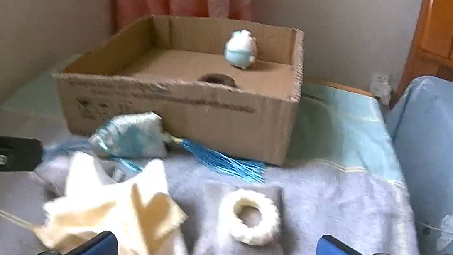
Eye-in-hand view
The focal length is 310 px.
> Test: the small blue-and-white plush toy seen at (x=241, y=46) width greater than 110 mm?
no
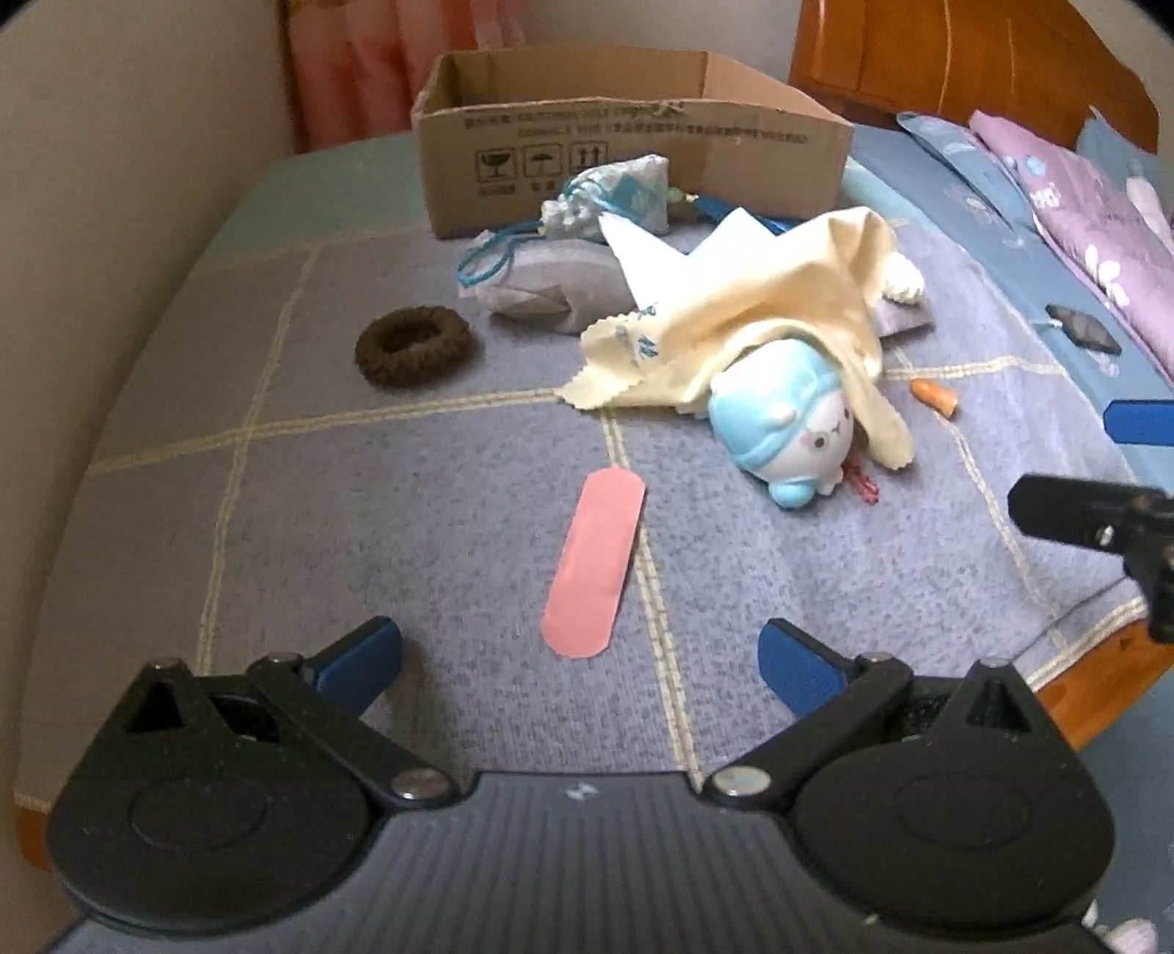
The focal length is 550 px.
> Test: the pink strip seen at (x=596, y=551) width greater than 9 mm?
yes
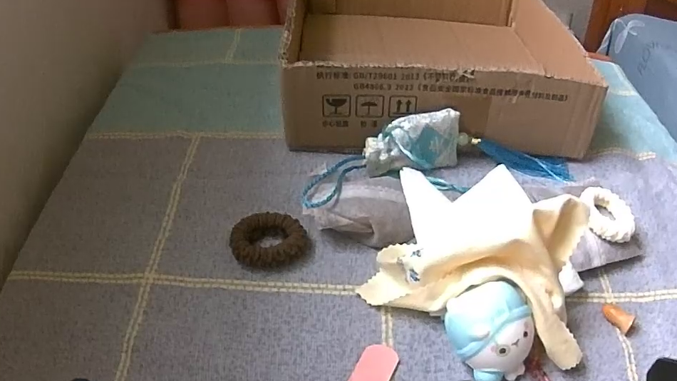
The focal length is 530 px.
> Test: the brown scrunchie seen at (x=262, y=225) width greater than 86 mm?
no
